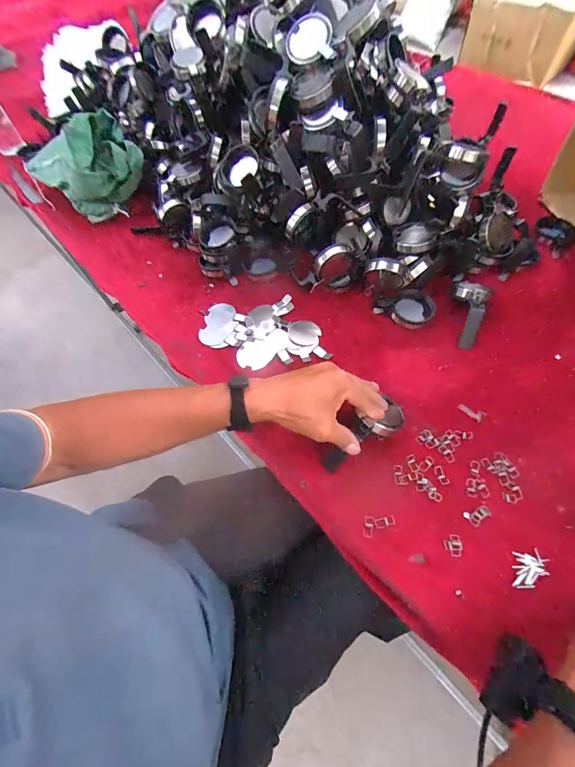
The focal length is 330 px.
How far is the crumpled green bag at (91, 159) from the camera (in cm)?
67.1
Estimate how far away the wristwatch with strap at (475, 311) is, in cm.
52.0
